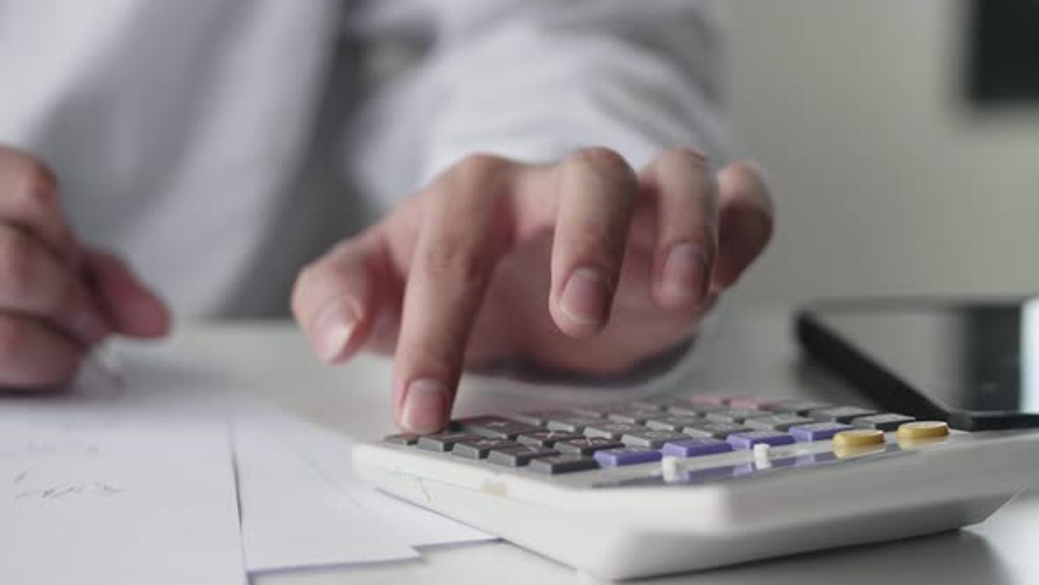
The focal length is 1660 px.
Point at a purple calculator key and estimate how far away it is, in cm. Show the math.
Location: (696, 446)
Edge pixels: (664, 448), (731, 446)
Apparent size = sqrt((731 - 664)^2 + (448 - 446)^2) = 67 px
Actual size ≈ 1.4 cm
Distance from the camera = focal length * actual size / apparent size = 1660 * 1.4 / 67 = 34.7 cm
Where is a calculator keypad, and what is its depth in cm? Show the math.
Location: (664, 437)
Edge pixels: (390, 443), (928, 427)
Apparent size = sqrt((928 - 390)^2 + (443 - 427)^2) = 538 px
Actual size ≈ 12.0 cm
Distance from the camera = focal length * actual size / apparent size = 1660 * 12.0 / 538 = 37.0 cm
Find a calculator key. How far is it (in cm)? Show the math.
Location: (495, 427)
Edge pixels: (458, 423), (536, 429)
Apparent size = sqrt((536 - 458)^2 + (429 - 423)^2) = 78 px
Actual size ≈ 1.8 cm
Distance from the camera = focal length * actual size / apparent size = 1660 * 1.8 / 78 = 38.3 cm
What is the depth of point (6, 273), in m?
0.488
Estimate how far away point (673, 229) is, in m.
0.423
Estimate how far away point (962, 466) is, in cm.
33.6
